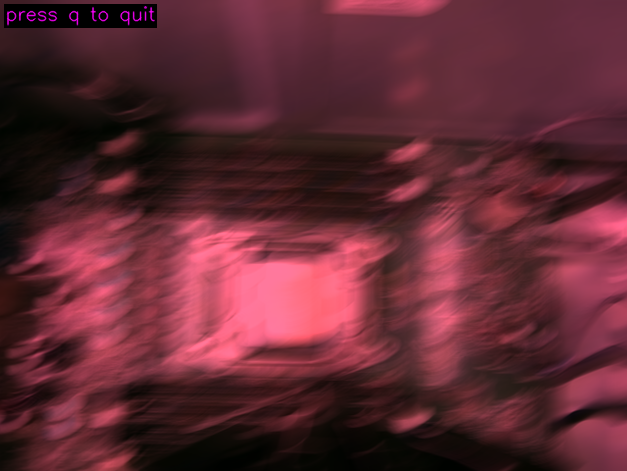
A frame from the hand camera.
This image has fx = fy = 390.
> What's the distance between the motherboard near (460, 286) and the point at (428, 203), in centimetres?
4.9 centimeters
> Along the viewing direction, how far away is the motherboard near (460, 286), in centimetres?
21.2 centimeters
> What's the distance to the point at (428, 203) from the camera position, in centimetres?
21.5 centimeters
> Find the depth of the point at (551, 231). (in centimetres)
22.8 centimeters
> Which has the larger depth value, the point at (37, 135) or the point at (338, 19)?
the point at (37, 135)
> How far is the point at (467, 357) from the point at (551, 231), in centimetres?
9.2 centimeters
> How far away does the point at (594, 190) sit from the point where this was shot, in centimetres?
22.6 centimeters
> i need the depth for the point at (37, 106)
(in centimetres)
17.8 centimeters
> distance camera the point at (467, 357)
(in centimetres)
21.0 centimeters
